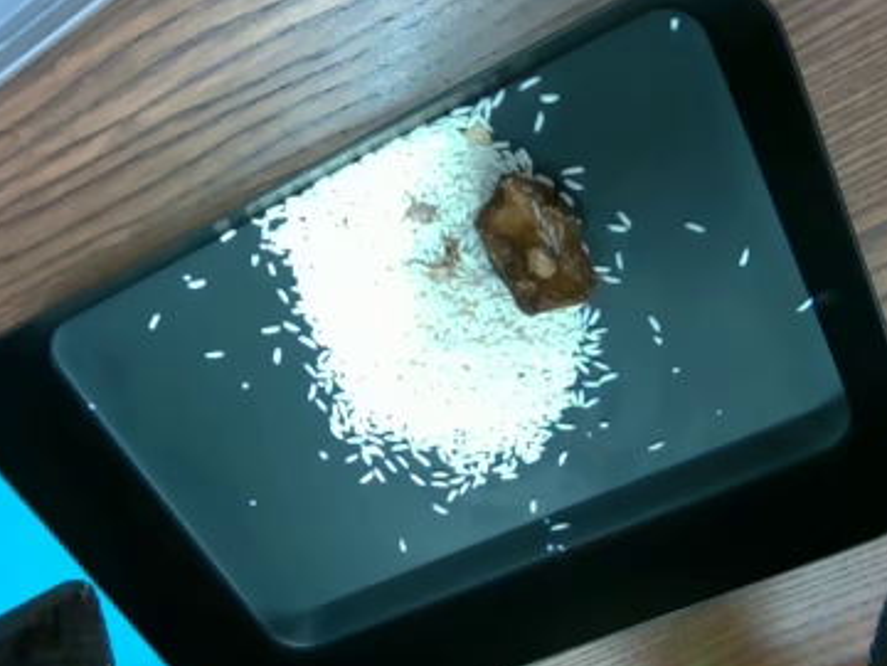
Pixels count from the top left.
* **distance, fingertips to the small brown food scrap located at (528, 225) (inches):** 6
